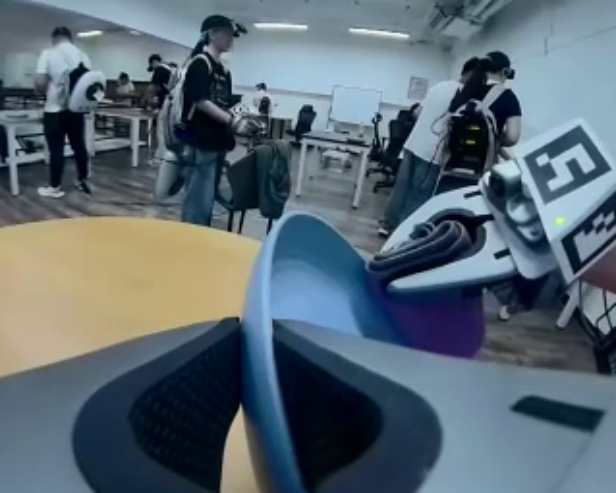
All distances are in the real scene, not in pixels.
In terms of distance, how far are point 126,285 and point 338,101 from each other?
6.648 m

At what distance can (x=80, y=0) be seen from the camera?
2.236 meters

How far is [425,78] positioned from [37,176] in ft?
23.657

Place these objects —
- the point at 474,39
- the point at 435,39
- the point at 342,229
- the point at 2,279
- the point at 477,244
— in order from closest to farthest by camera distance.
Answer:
the point at 477,244, the point at 2,279, the point at 342,229, the point at 474,39, the point at 435,39

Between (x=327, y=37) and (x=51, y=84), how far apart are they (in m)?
5.445

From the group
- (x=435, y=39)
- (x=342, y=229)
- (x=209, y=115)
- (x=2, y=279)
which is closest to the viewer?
(x=2, y=279)

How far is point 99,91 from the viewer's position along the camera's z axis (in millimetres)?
1781

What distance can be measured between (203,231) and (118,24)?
15.958 ft

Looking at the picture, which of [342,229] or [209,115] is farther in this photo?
[342,229]

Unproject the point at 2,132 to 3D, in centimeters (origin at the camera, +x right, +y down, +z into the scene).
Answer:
(-438.6, -143.4, 257.8)

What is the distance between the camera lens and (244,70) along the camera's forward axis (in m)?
5.386

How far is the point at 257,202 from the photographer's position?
1748 millimetres

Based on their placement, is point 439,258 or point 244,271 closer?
point 439,258

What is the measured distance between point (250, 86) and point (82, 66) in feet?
14.616

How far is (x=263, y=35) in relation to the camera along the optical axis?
507.5cm

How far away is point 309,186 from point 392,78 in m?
3.670

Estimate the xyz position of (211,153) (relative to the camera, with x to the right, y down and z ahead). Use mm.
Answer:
(-567, -544, 1606)

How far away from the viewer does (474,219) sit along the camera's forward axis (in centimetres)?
24.4

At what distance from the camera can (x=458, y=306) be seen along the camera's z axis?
0.809ft

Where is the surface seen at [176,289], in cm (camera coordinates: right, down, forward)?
(-22.9, 8.4, 49.5)

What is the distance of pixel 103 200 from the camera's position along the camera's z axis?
7.507 feet

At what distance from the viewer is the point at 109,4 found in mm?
2701

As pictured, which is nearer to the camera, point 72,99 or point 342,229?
point 72,99
